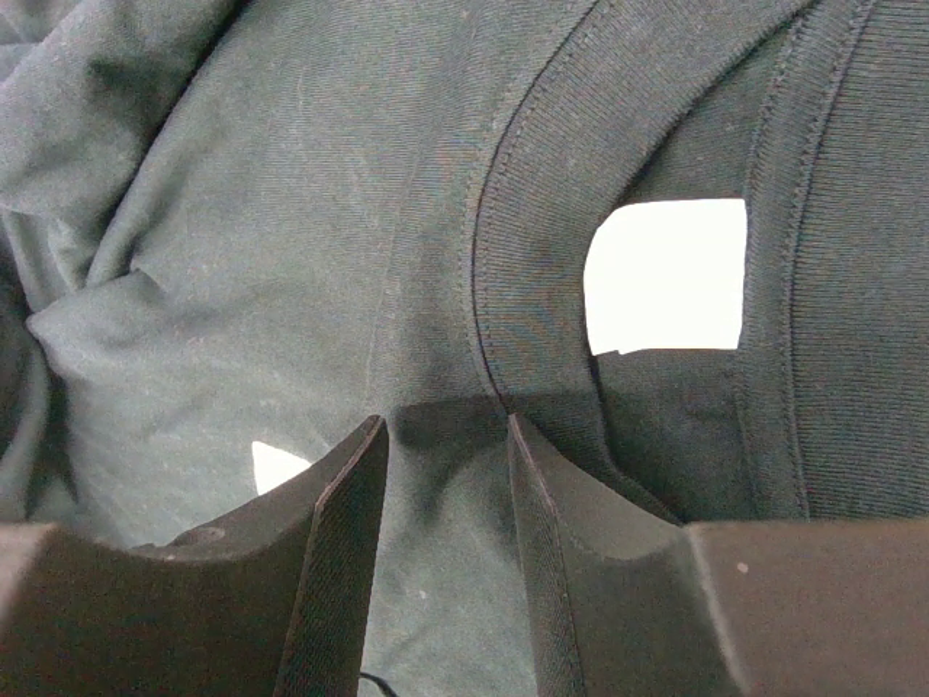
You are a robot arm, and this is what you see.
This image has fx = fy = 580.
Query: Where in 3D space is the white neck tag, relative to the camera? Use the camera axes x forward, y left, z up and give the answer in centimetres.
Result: [11.5, -4.0, 1.5]
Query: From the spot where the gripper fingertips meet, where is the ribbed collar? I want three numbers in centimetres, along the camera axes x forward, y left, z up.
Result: [-2.6, -2.0, 4.8]
